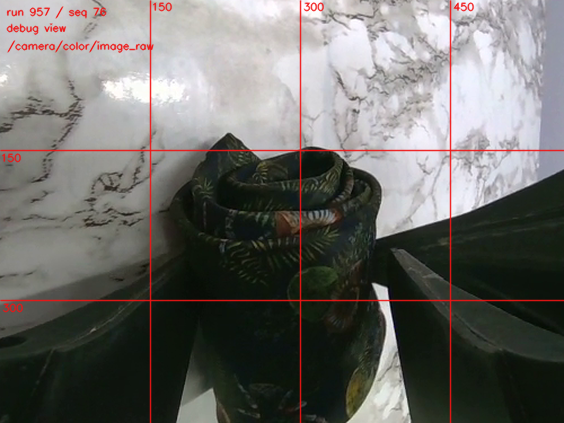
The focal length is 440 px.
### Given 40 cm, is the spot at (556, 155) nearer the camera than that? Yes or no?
no

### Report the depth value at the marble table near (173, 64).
approx. 14.2 cm

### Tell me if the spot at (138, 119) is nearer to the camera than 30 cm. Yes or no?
yes

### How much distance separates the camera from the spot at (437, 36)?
approx. 30.6 cm

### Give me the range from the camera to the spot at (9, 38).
approx. 10.7 cm

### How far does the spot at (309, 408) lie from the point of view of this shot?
approx. 13.6 cm

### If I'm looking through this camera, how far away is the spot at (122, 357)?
approx. 9.0 cm

